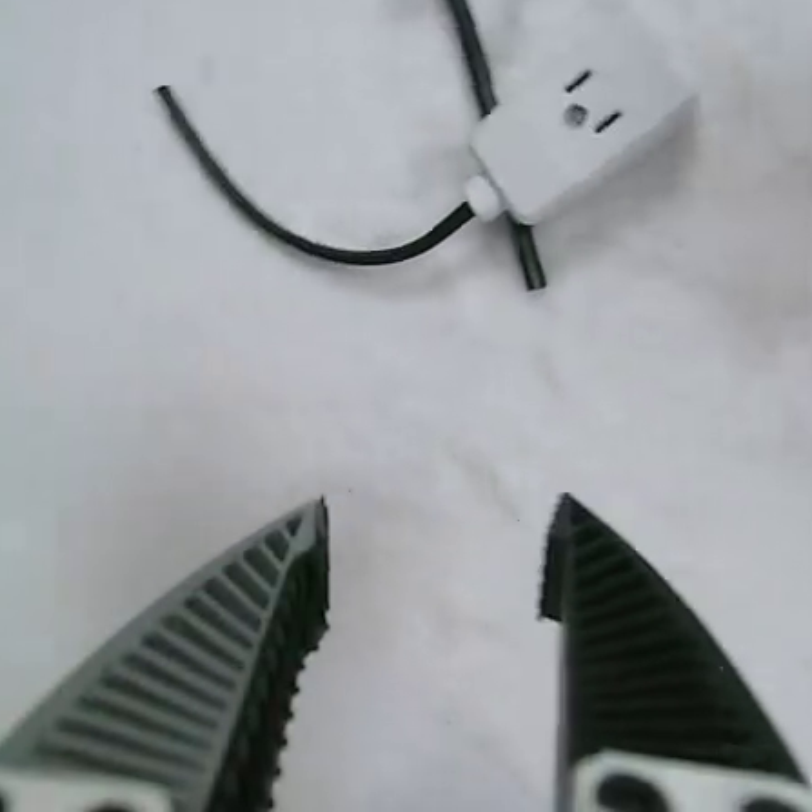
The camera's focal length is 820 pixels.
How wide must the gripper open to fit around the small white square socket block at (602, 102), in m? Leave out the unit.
0.029

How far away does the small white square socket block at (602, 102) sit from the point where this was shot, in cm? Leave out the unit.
18.7

